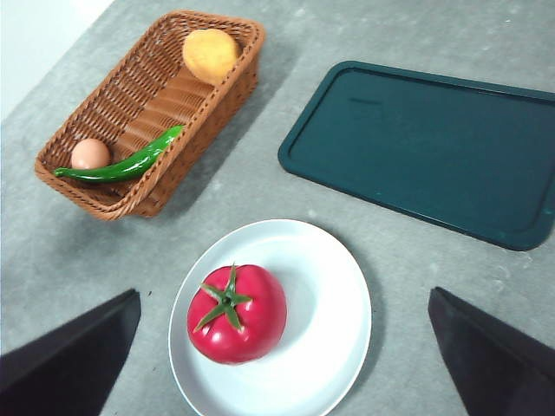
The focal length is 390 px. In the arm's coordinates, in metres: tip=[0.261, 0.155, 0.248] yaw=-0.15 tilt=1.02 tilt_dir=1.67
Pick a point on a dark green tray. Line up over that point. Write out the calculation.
Dark green tray: pixel (453, 153)
Where the gripper would land: (389, 403)
Offset right in the picture: about 0.091 m
Offset up in the picture: about 0.205 m
Picture right, in the arm's axes = (cos(yaw), sin(yaw)) = (cos(-0.15), sin(-0.15)) = (0.989, -0.149)
Picture up, in the arm's axes = (-sin(yaw), cos(yaw)) = (0.149, 0.989)
Move = offset right * picture right + offset up * picture up = 0.091 * (0.989, -0.149) + 0.205 * (0.149, 0.989) = (0.121, 0.189) m
New position = tip + move = (0.261, 0.155) + (0.121, 0.189) = (0.382, 0.344) m
Distance to move = sqrt(0.121^2 + 0.189^2) = 0.224 m
Lined up to begin with (within 0.02 m)? 0.224 >= 0.02, so no
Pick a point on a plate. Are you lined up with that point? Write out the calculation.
Plate: pixel (310, 368)
Where the gripper would land: (389, 403)
Offset right in the picture: about -0.058 m
Offset up in the picture: about 0.027 m
Picture right, in the arm's axes = (cos(yaw), sin(yaw)) = (cos(-0.15), sin(-0.15)) = (0.989, -0.149)
Picture up, in the arm's axes = (-sin(yaw), cos(yaw)) = (0.149, 0.989)
Move = offset right * picture right + offset up * picture up = -0.058 * (0.989, -0.149) + 0.027 * (0.149, 0.989) = (-0.053, 0.035) m
New position = tip + move = (0.261, 0.155) + (-0.053, 0.035) = (0.208, 0.190) m
Distance to move = sqrt((-0.053)^2 + 0.035^2) = 0.064 m
Lined up (within 0.02 m)? 0.064 >= 0.02, so no
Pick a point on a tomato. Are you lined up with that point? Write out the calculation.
Tomato: pixel (238, 309)
Where the gripper would land: (389, 403)
Offset right in the picture: about -0.096 m
Offset up in the picture: about 0.059 m
Picture right, in the arm's axes = (cos(yaw), sin(yaw)) = (cos(-0.15), sin(-0.15)) = (0.989, -0.149)
Picture up, in the arm's axes = (-sin(yaw), cos(yaw)) = (0.149, 0.989)
Move = offset right * picture right + offset up * picture up = -0.096 * (0.989, -0.149) + 0.059 * (0.149, 0.989) = (-0.086, 0.073) m
New position = tip + move = (0.261, 0.155) + (-0.086, 0.073) = (0.175, 0.228) m
Distance to move = sqrt((-0.086)^2 + 0.073^2) = 0.113 m
Lined up (within 0.02 m)? 0.113 >= 0.02, so no
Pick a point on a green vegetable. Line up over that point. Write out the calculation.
Green vegetable: pixel (137, 164)
Where the gripper would land: (389, 403)
Offset right in the picture: about -0.243 m
Offset up in the picture: about 0.251 m
Picture right, in the arm's axes = (cos(yaw), sin(yaw)) = (cos(-0.15), sin(-0.15)) = (0.989, -0.149)
Picture up, in the arm's axes = (-sin(yaw), cos(yaw)) = (0.149, 0.989)
Move = offset right * picture right + offset up * picture up = -0.243 * (0.989, -0.149) + 0.251 * (0.149, 0.989) = (-0.203, 0.284) m
New position = tip + move = (0.261, 0.155) + (-0.203, 0.284) = (0.058, 0.439) m
Distance to move = sqrt((-0.203)^2 + 0.284^2) = 0.349 m
Lined up to begin with (within 0.02 m)? 0.349 >= 0.02, so no
